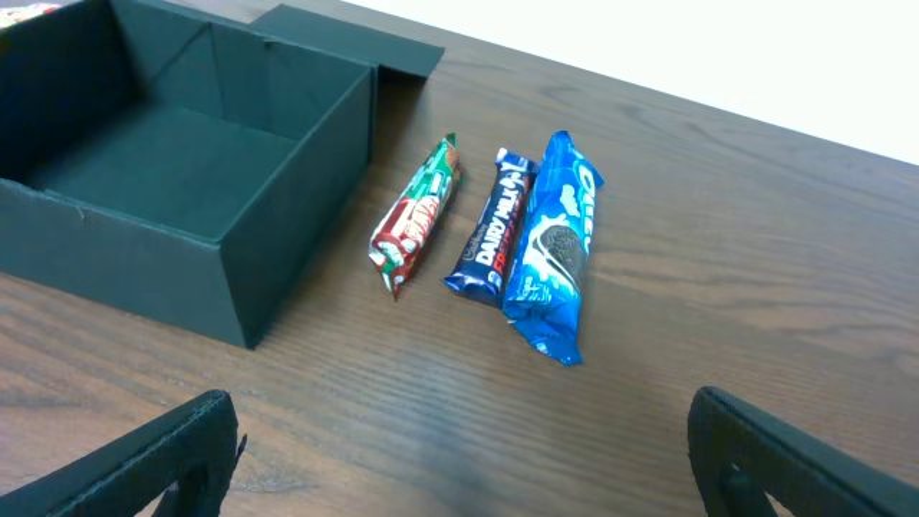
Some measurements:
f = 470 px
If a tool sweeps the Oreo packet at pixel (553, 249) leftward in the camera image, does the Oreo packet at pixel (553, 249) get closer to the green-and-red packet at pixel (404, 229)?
yes
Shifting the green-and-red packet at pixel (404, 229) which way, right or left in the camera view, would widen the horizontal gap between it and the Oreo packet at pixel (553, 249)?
left
